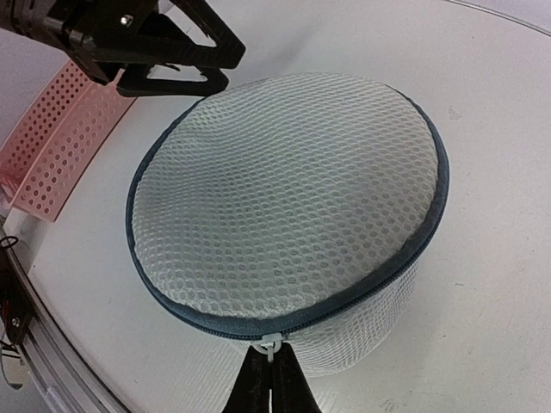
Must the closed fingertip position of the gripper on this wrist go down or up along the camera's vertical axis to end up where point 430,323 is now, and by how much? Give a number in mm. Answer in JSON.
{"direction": "down", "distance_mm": 41}

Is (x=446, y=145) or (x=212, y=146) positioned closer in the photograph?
(x=212, y=146)

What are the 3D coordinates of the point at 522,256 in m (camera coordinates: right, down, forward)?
(0.221, 0.043, 0.191)

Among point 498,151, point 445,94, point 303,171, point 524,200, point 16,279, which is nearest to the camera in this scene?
point 303,171

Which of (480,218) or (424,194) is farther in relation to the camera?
(480,218)

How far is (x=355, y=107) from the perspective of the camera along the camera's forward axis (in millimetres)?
130

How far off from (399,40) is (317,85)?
0.289m

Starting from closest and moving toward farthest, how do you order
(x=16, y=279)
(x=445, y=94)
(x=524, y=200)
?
(x=524, y=200)
(x=445, y=94)
(x=16, y=279)

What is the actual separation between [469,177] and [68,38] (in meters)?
0.322

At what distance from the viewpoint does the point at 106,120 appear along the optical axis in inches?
15.37

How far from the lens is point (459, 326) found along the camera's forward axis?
18.9 cm

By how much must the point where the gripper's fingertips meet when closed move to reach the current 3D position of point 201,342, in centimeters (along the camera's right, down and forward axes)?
(-6.2, 6.9, 14.7)

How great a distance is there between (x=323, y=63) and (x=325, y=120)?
0.260m

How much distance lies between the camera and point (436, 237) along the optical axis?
0.224m

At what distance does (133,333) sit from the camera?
26.1 cm

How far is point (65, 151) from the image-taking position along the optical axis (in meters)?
0.345

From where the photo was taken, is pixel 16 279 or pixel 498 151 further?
pixel 16 279

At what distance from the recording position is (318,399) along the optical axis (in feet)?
0.646

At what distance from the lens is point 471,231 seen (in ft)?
0.707

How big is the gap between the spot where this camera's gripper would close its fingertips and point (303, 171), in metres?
0.070

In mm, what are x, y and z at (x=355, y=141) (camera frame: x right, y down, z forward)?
(36, -28, 118)

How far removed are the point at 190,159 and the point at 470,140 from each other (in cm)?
26.9

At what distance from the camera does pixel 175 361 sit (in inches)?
9.41

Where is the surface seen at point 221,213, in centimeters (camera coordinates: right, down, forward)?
(-1.9, 0.3, 11.5)

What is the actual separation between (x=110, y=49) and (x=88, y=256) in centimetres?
29.0

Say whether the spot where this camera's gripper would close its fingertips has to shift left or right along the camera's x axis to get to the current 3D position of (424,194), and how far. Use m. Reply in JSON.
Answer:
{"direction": "right", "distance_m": 0.054}
